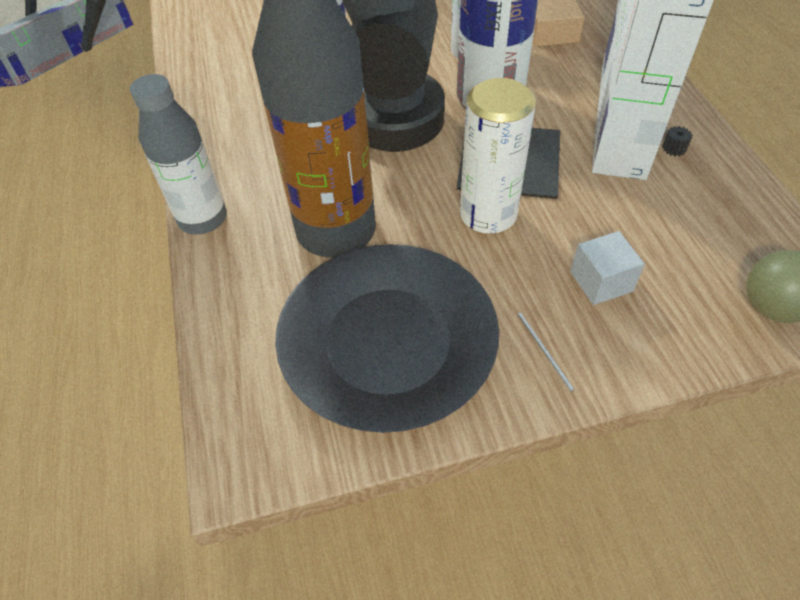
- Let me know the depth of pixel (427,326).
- 53.2 cm.
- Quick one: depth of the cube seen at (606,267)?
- 51.8 cm.
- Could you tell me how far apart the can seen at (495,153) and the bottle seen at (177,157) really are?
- 26.0 cm.
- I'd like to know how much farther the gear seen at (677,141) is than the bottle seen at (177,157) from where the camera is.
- 10.2 cm.
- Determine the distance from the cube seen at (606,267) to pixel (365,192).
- 20.7 cm.
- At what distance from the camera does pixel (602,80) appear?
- 70.2 cm.
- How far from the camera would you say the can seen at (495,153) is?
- 51.3 cm.
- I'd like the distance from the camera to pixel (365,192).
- 54.5 cm.
